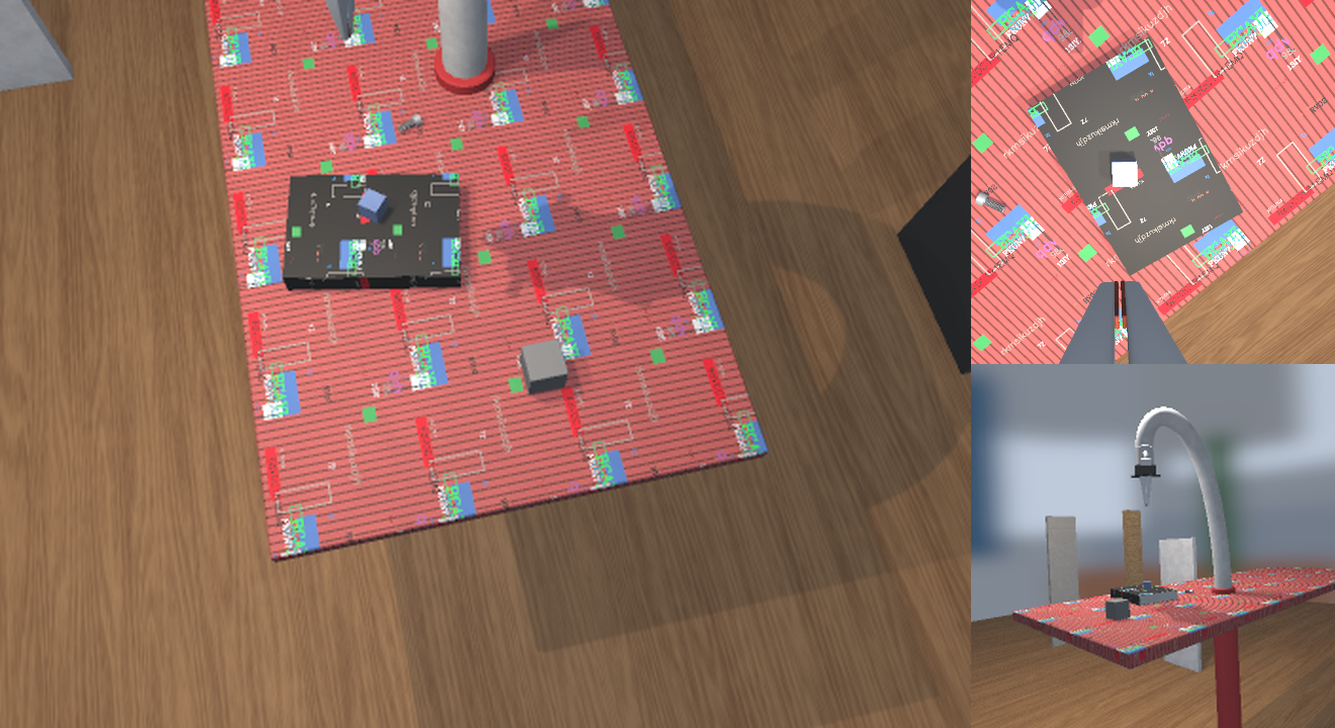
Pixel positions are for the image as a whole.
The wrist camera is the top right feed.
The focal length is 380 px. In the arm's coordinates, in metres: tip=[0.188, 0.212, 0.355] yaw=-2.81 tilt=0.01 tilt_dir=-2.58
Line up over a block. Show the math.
Block: pixel (1124, 172)
Going straight down, the gripper lands at: (1113, 171)
Error right in the picture ≈ 0.011 m
Error up in the picture ≈ -0.002 m
Picture right, in the arm's axes = (cos(yaw), sin(yaw)) = (cos(-2.81), sin(-2.81)) = (-0.946, -0.326)
Picture up, in the arm's axes = (-sin(yaw), cos(yaw)) = (0.326, -0.946)
Move = error right × picture right + error up × picture up = 0.011 × (-0.946, -0.326) + (-0.002) × (0.326, -0.946) = (-0.011, -0.002) m
New position = tip + move = (0.188, 0.212) + (-0.011, -0.002) = (0.177, 0.210) m
Length of the move = √((-0.011)² + (-0.002)²) = 0.011 m
Already lined up (within 0.02 m)? 0.011 < 0.02, so yes
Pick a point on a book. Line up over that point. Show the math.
Book: pixel (1146, 133)
Going straight down, the gripper lands at: (1113, 171)
Error right in the picture ≈ 0.038 m
Error up in the picture ≈ 0.038 m
Picture right, in the arm's axes = (cos(yaw), sin(yaw)) = (cos(-2.81), sin(-2.81)) = (-0.946, -0.326)
Picture up, in the arm's axes = (-sin(yaw), cos(yaw)) = (0.326, -0.946)
Move = error right × picture right + error up × picture up = 0.038 × (-0.946, -0.326) + 0.038 × (0.326, -0.946) = (-0.024, -0.048) m
New position = tip + move = (0.188, 0.212) + (-0.024, -0.048) = (0.164, 0.164) m
Length of the move = √((-0.024)² + (-0.048)²) = 0.054 m
Already lined up (within 0.02 m)? 0.054 ≥ 0.02, so no
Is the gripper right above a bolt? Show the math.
Bolt: pixel (988, 202)
Going straight down, the gripper lands at: (1113, 171)
Error right in the picture ≈ -0.151 m
Error up in the picture ≈ -0.041 m
Picture right, in the arm's axes = (cos(yaw), sin(yaw)) = (cos(-2.81), sin(-2.81)) = (-0.946, -0.326)
Picture up, in the arm's axes = (-sin(yaw), cos(yaw)) = (0.326, -0.946)
Move = error right × picture right + error up × picture up = -0.151 × (-0.946, -0.326) + (-0.041) × (0.326, -0.946) = (0.129, 0.088) m
New position = tip + move = (0.188, 0.212) + (0.129, 0.088) = (0.317, 0.300) m
Length of the move = √(0.129² + 0.088²) = 0.156 m
Lined up (within 0.02 m)? 0.156 ≥ 0.02, so no
